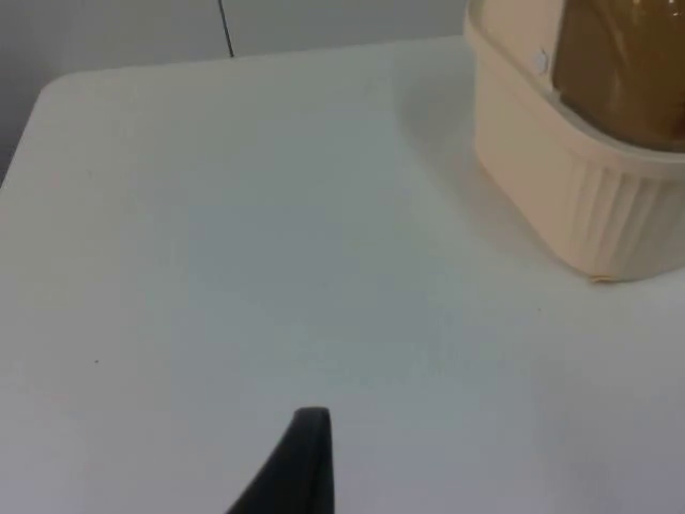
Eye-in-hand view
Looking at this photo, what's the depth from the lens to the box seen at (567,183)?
It's roughly 0.452 m from the lens.
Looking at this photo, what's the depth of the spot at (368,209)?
It's roughly 0.561 m from the lens.
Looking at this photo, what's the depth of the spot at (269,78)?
It's roughly 0.716 m from the lens.
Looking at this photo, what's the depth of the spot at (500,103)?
It's roughly 0.510 m from the lens.
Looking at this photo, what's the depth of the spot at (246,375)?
It's roughly 0.449 m from the lens.
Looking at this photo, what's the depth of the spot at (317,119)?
It's roughly 0.658 m from the lens.
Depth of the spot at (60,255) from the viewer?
0.542 m or so.
